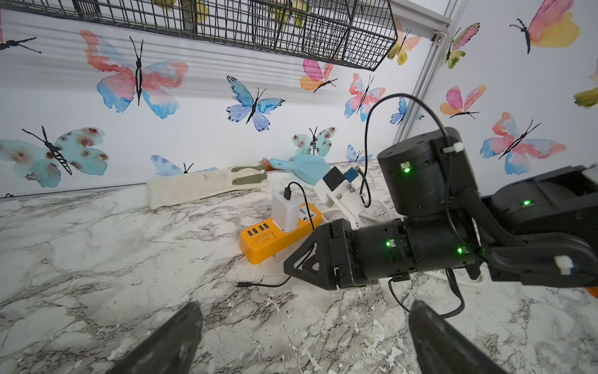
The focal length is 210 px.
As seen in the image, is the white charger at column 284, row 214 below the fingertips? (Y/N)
N
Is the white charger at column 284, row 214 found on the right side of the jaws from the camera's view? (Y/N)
N
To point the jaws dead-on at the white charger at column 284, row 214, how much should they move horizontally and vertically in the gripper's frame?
2.8 cm left, 10.4 cm down
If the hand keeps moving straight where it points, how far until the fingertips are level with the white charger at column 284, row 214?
23.4 cm
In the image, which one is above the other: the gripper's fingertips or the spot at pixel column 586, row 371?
the gripper's fingertips
